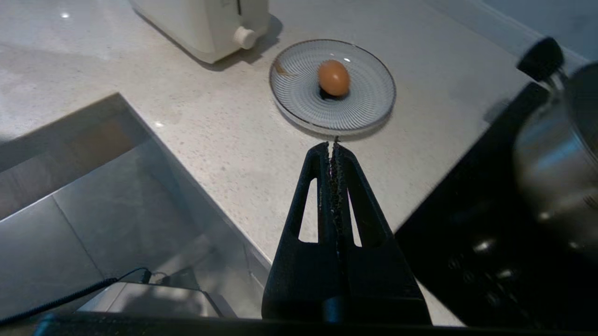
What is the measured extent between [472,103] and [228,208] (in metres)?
0.396

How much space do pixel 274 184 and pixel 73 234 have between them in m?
0.227

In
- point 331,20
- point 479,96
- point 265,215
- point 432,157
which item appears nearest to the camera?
point 265,215

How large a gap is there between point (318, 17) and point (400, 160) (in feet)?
1.098

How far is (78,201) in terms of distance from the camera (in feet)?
1.110

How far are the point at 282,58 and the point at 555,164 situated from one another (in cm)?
36.9

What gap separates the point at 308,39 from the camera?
0.481 metres

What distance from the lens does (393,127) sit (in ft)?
1.389

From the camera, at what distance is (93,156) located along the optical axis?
1.196 ft

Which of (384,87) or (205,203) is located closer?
(205,203)

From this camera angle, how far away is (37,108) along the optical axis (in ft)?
1.268

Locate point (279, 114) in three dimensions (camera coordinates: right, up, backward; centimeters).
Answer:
(-3.2, 7.8, -43.2)

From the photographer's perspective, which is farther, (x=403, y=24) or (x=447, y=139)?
(x=403, y=24)

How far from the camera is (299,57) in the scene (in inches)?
18.75

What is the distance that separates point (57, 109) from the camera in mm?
389

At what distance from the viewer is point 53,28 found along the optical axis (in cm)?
47.0

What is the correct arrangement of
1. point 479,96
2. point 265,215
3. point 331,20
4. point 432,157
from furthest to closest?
point 331,20 → point 479,96 → point 432,157 → point 265,215

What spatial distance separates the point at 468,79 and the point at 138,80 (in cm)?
51.8

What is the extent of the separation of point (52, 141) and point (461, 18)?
730 mm

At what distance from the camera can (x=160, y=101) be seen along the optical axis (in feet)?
1.367

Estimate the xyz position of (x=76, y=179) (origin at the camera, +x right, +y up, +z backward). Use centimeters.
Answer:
(-26.5, -1.3, -34.9)

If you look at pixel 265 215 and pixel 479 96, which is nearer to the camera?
pixel 265 215

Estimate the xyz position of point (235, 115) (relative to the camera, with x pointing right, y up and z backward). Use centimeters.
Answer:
(-9.2, 7.3, -42.0)
